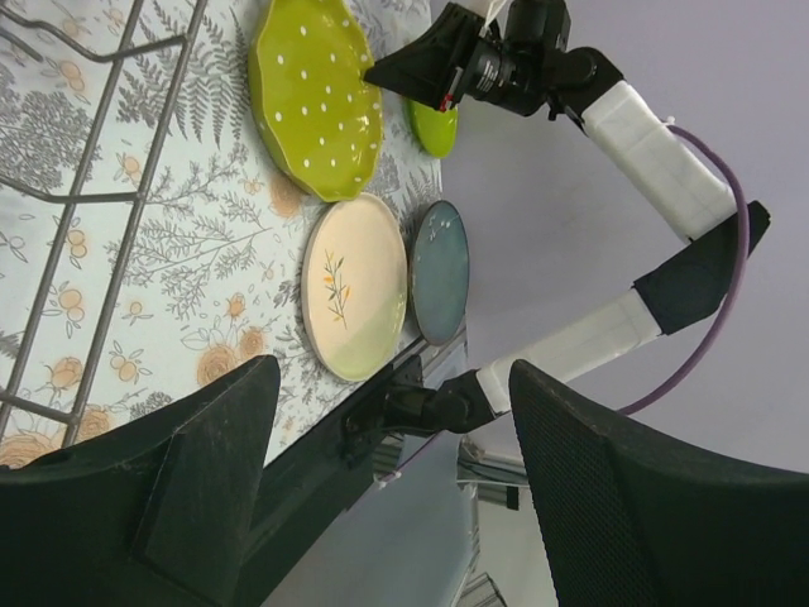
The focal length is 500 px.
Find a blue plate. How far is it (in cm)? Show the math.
Pixel: (439, 256)
Endpoints: (439, 201), (439, 344)
Apparent span = 344 - 201 = 143 px
Physical span ≈ 20.6 cm
Depth = focal length × physical span / apparent span = 500 × 20.6 / 143 = 72.0 cm
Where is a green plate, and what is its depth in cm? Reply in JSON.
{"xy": [316, 110], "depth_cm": 47.2}
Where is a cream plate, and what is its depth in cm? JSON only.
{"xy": [355, 262], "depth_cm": 54.2}
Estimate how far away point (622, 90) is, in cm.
49.4
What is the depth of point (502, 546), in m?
2.527
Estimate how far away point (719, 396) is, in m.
0.732
